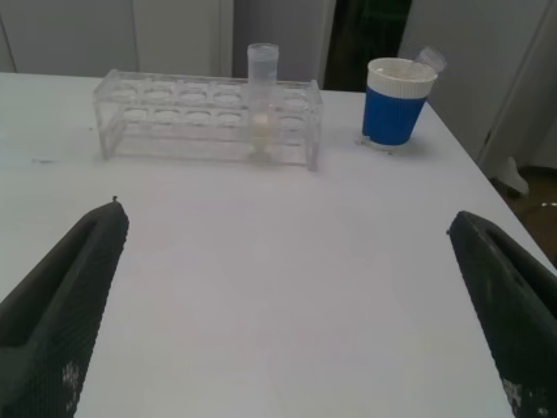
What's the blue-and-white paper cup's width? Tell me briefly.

Best guess: 6 cm.

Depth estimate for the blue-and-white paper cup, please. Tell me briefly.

Approximately 50 cm.

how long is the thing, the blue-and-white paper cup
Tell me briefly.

10 cm end to end.

